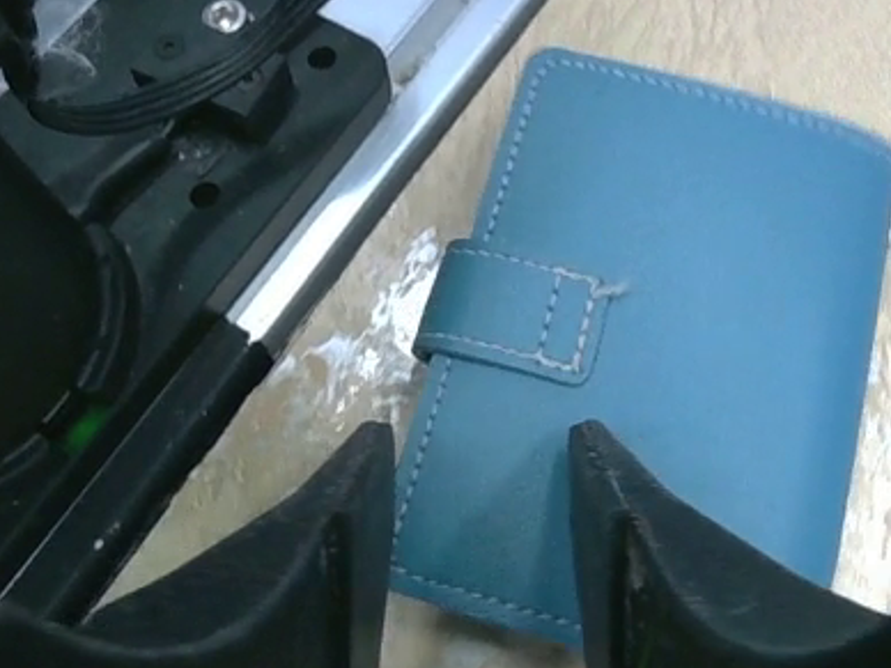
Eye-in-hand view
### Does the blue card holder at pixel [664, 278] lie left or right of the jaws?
Right.

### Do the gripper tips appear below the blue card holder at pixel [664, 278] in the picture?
Yes.

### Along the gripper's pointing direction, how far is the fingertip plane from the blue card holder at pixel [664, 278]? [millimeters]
23 millimeters.

